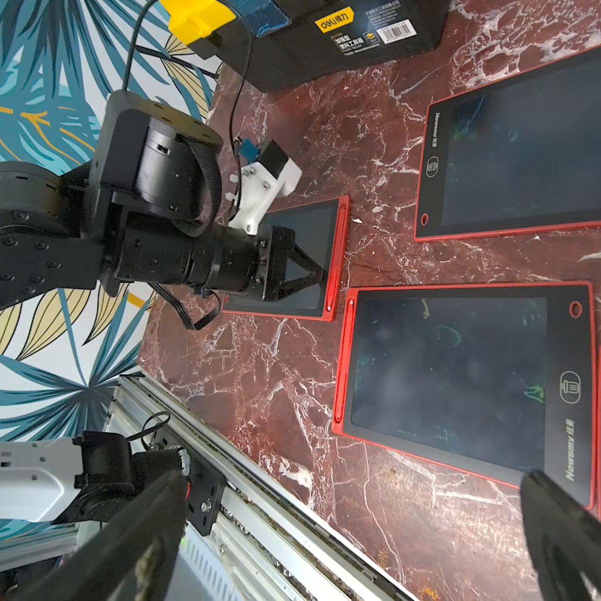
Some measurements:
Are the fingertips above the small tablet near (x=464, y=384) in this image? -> no
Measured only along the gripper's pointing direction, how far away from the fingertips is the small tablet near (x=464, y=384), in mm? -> 160 millimeters
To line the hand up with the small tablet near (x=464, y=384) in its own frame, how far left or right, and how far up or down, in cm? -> right 9.3 centimeters, then down 10.0 centimeters
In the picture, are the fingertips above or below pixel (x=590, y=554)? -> above
